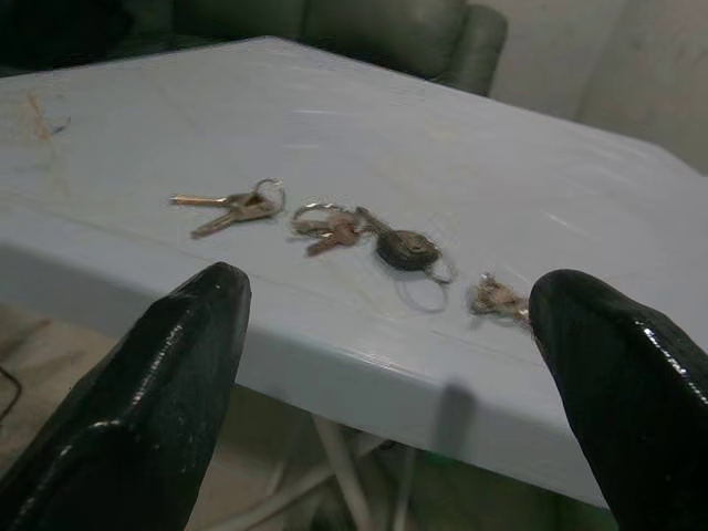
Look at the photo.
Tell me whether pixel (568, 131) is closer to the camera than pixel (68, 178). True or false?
False.
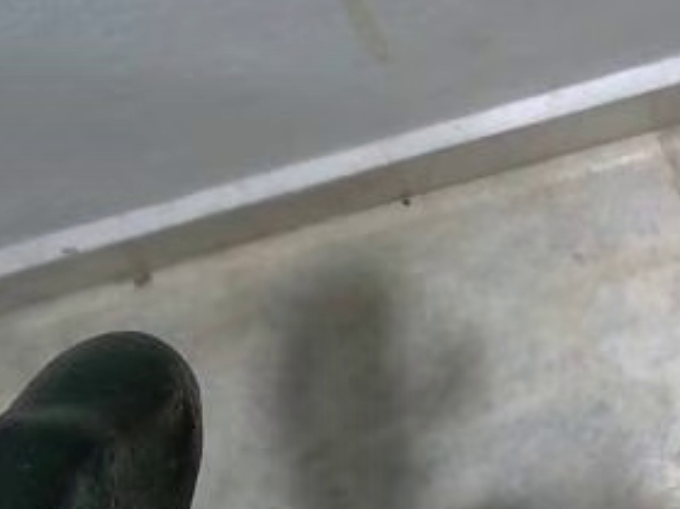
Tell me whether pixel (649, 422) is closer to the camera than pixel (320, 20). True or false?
False.
